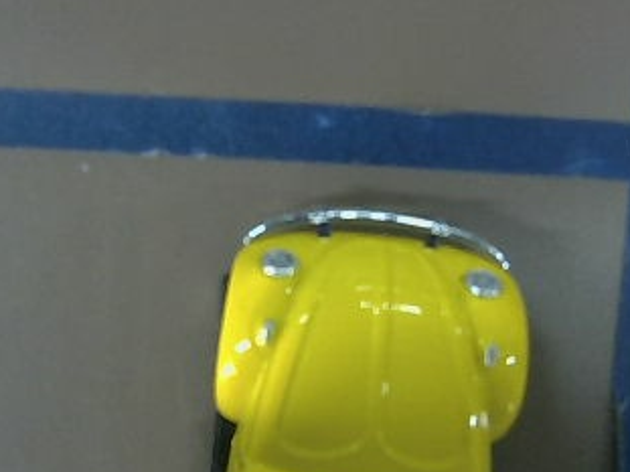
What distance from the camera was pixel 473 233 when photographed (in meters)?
0.167

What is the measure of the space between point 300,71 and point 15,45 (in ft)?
0.163

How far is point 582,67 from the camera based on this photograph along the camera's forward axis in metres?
0.165

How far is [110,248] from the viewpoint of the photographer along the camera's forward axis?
0.165 metres

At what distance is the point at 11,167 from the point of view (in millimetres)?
162

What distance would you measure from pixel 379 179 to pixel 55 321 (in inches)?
2.49

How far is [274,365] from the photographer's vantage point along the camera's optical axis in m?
0.142

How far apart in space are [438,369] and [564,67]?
0.195 feet

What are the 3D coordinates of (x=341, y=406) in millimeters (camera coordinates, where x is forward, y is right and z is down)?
(140, 4, 25)

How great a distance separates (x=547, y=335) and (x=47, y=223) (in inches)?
3.61

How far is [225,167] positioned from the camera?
0.538 feet

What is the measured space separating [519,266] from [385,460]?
0.049m

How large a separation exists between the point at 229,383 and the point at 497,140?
6.3 cm

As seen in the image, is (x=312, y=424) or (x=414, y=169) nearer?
(x=312, y=424)

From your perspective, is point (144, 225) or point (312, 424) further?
point (144, 225)

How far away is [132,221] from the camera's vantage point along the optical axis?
16.5cm

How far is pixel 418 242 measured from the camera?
0.160m

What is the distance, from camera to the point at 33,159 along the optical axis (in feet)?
0.531

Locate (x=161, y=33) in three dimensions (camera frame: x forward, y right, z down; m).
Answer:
(0.160, -0.027, -0.035)

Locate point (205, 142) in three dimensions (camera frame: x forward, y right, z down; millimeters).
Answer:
(163, -19, -16)

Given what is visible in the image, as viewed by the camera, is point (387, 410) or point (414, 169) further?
point (414, 169)
